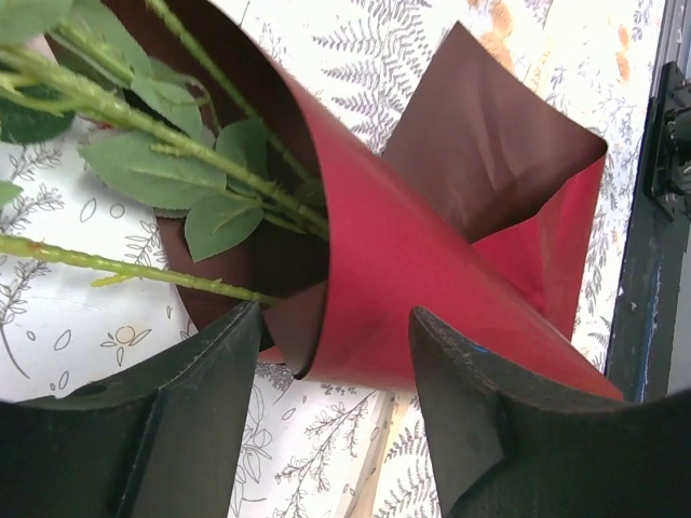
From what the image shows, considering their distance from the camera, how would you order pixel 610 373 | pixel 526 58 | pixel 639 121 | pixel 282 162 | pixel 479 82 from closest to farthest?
pixel 282 162
pixel 479 82
pixel 526 58
pixel 610 373
pixel 639 121

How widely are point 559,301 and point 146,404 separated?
0.33 m

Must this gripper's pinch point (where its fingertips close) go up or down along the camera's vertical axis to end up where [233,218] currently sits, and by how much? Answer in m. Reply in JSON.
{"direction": "up", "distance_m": 0.038}

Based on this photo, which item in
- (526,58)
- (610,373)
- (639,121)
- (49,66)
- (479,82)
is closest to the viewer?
(49,66)

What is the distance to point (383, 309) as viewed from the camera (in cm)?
16.3

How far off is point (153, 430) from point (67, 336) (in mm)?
139

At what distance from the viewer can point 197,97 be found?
184 millimetres

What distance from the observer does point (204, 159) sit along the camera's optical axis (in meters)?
0.17

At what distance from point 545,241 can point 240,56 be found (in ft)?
0.75

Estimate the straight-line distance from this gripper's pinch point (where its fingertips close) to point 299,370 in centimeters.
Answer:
2.8

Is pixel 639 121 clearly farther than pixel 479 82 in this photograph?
Yes

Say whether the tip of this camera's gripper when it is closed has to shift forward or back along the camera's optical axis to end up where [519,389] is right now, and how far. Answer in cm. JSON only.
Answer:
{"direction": "back", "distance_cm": 7.3}

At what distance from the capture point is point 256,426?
214 millimetres

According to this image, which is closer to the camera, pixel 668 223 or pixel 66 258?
pixel 66 258

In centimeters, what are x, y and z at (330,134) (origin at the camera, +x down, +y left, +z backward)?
(-4.5, 0.2, -15.0)

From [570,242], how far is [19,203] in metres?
0.34

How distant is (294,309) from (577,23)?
0.45 metres

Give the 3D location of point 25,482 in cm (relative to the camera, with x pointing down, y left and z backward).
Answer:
(2.3, 3.2, -4.3)

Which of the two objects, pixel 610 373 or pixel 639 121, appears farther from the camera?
pixel 639 121

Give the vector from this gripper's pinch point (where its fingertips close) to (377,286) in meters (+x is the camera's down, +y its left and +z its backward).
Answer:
(-0.009, -0.016, -0.007)

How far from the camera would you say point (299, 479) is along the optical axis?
8.83 inches

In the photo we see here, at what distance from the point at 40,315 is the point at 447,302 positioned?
0.17 meters

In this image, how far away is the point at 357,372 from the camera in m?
0.18

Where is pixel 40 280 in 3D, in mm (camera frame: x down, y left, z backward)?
(7, 122, -172)

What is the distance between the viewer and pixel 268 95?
0.19m

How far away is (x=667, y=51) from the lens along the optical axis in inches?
20.83

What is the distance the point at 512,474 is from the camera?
6.3 cm
